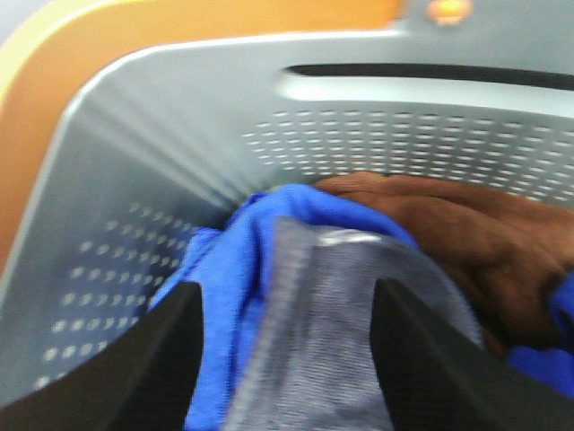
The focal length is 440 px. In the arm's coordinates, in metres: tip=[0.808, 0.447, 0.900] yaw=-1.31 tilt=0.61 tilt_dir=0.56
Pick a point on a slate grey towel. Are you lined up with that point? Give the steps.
Slate grey towel: at (333, 332)
Where the gripper would land, going straight down: (315, 306)
Offset right in the image ~ 0.007 m
Offset up in the image ~ -0.011 m
Image right, in the arm's axes = (cos(yaw), sin(yaw)) = (cos(-1.31), sin(-1.31)) = (0.258, -0.966)
Image up, in the arm's axes = (-sin(yaw), cos(yaw)) = (0.966, 0.258)
Move = offset right * image right + offset up * image up = 0.007 * (0.258, -0.966) + (-0.011) * (0.966, 0.258) = (-0.009, -0.010) m
New position = tip + move = (0.808, 0.447) + (-0.009, -0.010) = (0.799, 0.437) m
Distance to move = sqrt((-0.009)**2 + (-0.010)**2) = 0.013 m
Lined up (within 0.02 m)? 0.013 < 0.02, so yes
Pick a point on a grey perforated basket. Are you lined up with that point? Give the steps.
Grey perforated basket: at (180, 135)
Where the gripper would land, going straight down: (315, 306)
Offset right in the image ~ -0.052 m
Offset up in the image ~ 0.069 m
Image right, in the arm's axes = (cos(yaw), sin(yaw)) = (cos(-1.31), sin(-1.31)) = (0.258, -0.966)
Image up, in the arm's axes = (-sin(yaw), cos(yaw)) = (0.966, 0.258)
Move = offset right * image right + offset up * image up = -0.052 * (0.258, -0.966) + 0.069 * (0.966, 0.258) = (0.053, 0.068) m
New position = tip + move = (0.808, 0.447) + (0.053, 0.068) = (0.861, 0.515) m
Distance to move = sqrt(0.053**2 + 0.068**2) = 0.086 m
Lined up (within 0.02 m)? 0.086 >= 0.02, so no
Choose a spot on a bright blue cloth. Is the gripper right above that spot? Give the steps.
Bright blue cloth: at (261, 225)
Where the gripper would land, going straight down: (315, 306)
Offset right in the image ~ -0.025 m
Offset up in the image ~ 0.036 m
Image right, in the arm's axes = (cos(yaw), sin(yaw)) = (cos(-1.31), sin(-1.31)) = (0.258, -0.966)
Image up, in the arm's axes = (-sin(yaw), cos(yaw)) = (0.966, 0.258)
Move = offset right * image right + offset up * image up = -0.025 * (0.258, -0.966) + 0.036 * (0.966, 0.258) = (0.028, 0.033) m
New position = tip + move = (0.808, 0.447) + (0.028, 0.033) = (0.836, 0.480) m
Distance to move = sqrt(0.028**2 + 0.033**2) = 0.043 m
Lined up (within 0.02 m)? 0.043 >= 0.02, so no
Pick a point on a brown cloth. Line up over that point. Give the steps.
Brown cloth: at (466, 233)
Where the gripper would land, going straight down: (315, 306)
Offset right in the image ~ 0.070 m
Offset up in the image ~ 0.035 m
Image right, in the arm's axes = (cos(yaw), sin(yaw)) = (cos(-1.31), sin(-1.31)) = (0.258, -0.966)
Image up, in the arm's axes = (-sin(yaw), cos(yaw)) = (0.966, 0.258)
Move = offset right * image right + offset up * image up = 0.070 * (0.258, -0.966) + 0.035 * (0.966, 0.258) = (0.052, -0.059) m
New position = tip + move = (0.808, 0.447) + (0.052, -0.059) = (0.860, 0.388) m
Distance to move = sqrt(0.052**2 + (-0.059)**2) = 0.079 m
Lined up before moving (within 0.02 m)? 0.079 >= 0.02, so no
